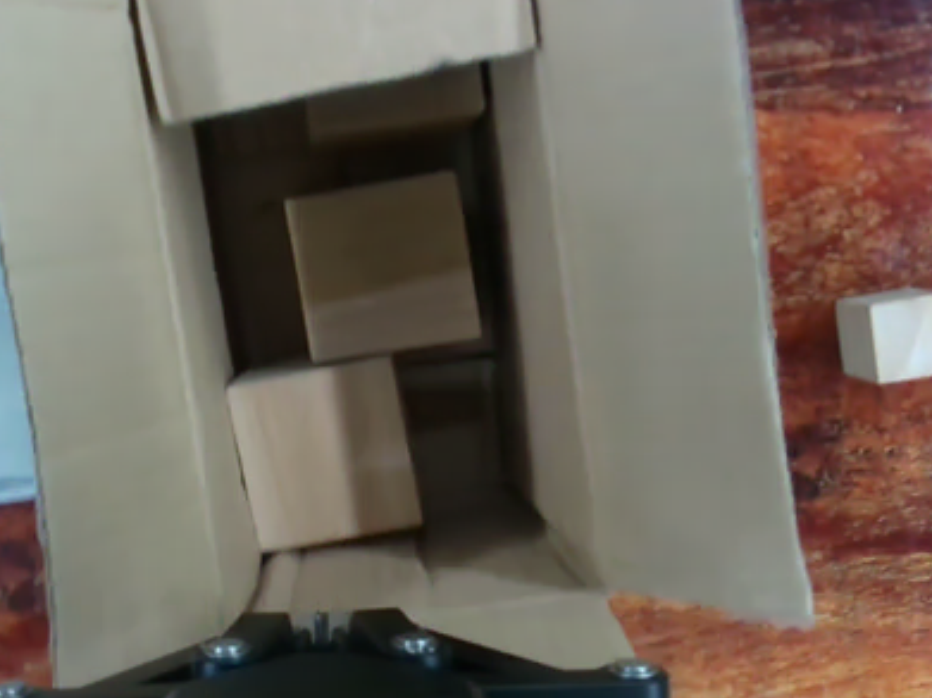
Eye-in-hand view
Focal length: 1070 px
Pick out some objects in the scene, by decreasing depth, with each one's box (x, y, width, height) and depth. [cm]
1. wooden block: [226, 360, 196, 190], 37.2 cm
2. wooden block: [286, 172, 195, 190], 37.2 cm
3. wooden block: [305, 64, 181, 79], 36.1 cm

